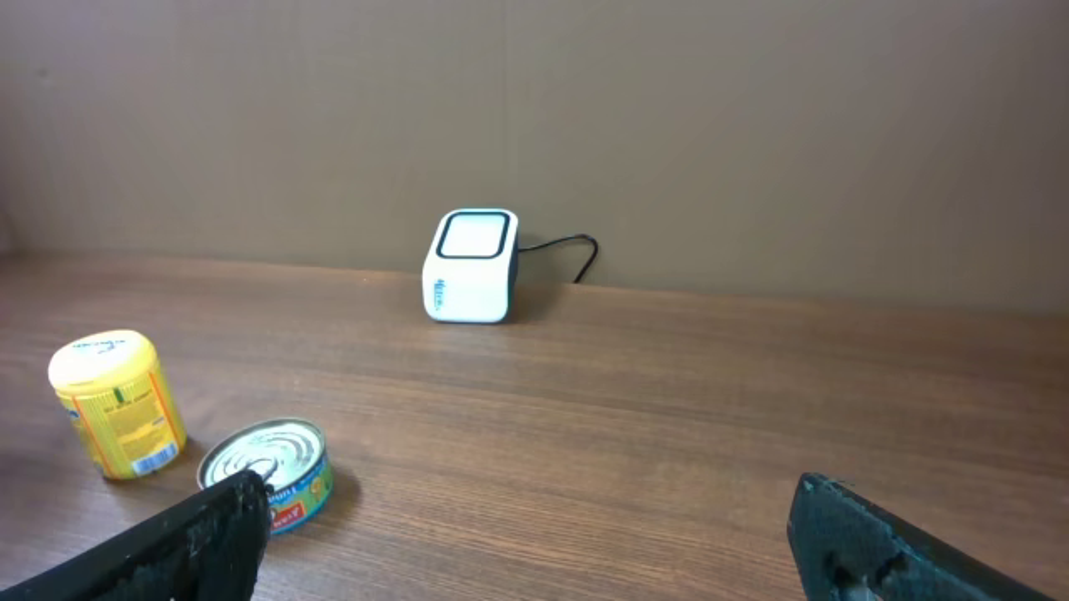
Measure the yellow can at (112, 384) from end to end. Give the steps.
Actual size: about 10.1 cm
Edge pixels: (88, 336), (155, 470)
Size in the image = sqrt((155 - 88)^2 + (470 - 336)^2) = 150 px
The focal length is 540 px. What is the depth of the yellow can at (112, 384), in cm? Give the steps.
Distance = focal length * actual size / size in the image = 540 * 10.1 / 150 = 36.4 cm
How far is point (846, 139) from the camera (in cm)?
53.0
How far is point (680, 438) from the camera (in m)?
0.386
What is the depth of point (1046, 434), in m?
0.376
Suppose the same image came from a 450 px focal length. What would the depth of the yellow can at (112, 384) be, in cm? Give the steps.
Distance = focal length * actual size / size in the image = 450 * 10.1 / 150 = 30.3 cm
